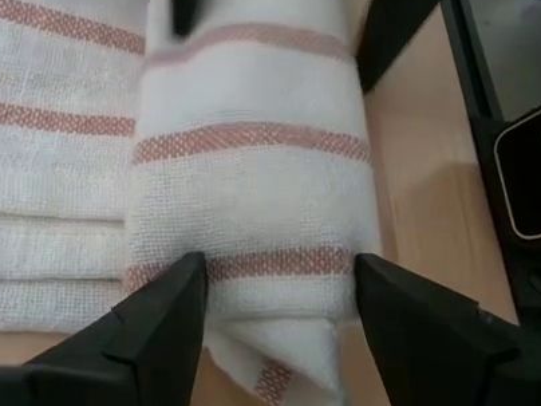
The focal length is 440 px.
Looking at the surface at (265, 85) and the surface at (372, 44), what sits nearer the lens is the surface at (265, 85).
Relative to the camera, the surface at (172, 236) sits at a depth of 10.9 cm.
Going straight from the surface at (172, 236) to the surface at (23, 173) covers 5.0 cm.
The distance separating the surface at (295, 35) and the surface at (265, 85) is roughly 2.1 cm.
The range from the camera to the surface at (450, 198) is 17.6 cm.
